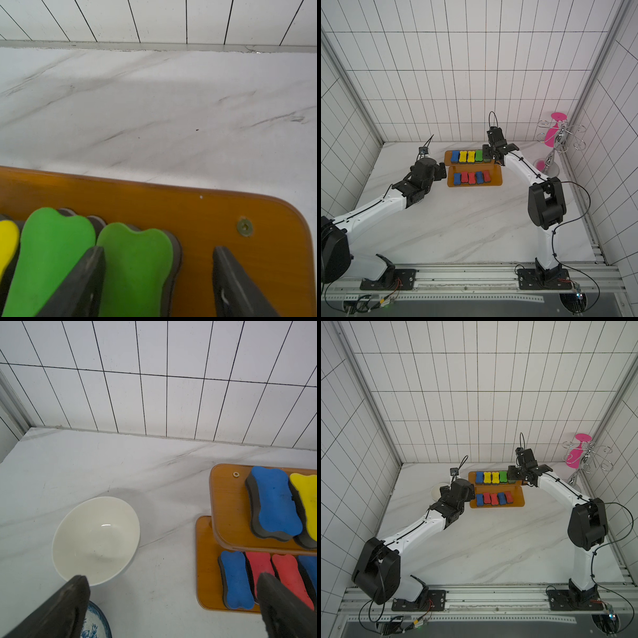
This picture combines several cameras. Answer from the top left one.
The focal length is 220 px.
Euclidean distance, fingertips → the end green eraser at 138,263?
approx. 1 centimeter
